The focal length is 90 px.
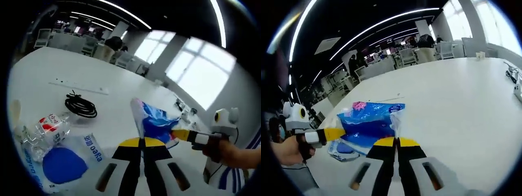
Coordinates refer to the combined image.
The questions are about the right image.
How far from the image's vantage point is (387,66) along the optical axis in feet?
3.573

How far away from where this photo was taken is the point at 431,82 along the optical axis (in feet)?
1.468

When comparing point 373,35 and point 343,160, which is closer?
point 343,160

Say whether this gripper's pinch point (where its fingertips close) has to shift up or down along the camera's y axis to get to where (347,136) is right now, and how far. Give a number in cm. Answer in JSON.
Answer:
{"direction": "down", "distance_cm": 1.9}

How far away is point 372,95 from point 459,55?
3.040 meters

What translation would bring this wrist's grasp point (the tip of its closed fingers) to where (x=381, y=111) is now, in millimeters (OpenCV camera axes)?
(-36, -34, 18)

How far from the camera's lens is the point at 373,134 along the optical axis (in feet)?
0.418

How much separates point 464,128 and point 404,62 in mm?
3067

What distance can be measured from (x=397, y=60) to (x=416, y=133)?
3466 millimetres

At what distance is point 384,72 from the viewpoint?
44.11 inches

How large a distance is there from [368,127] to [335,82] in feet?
19.727

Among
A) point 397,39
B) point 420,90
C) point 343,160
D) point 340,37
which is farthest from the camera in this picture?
point 397,39

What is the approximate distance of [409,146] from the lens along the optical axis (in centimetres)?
8.6

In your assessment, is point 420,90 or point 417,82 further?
point 417,82

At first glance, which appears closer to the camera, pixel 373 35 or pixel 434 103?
pixel 434 103

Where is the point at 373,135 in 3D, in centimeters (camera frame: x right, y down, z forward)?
(-3.5, 5.9, 12.7)

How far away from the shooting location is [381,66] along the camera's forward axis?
110.5 cm

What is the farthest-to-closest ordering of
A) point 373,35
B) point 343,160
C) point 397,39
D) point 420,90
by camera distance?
point 397,39 > point 373,35 > point 420,90 > point 343,160

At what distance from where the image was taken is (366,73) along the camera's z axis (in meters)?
1.163

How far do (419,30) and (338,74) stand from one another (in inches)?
230.77

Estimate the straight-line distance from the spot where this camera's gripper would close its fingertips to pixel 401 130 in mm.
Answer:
142

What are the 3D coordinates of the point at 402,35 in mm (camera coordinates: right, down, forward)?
(470, -4172, 4428)

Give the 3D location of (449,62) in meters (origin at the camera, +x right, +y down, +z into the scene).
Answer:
(0.502, -0.346, 0.636)

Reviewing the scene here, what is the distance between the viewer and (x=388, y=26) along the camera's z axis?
3680 millimetres

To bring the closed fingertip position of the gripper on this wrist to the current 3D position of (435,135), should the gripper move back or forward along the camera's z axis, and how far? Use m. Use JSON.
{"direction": "forward", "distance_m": 0.077}

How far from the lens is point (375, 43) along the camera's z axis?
4607 millimetres

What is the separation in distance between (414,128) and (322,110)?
228.2 centimetres
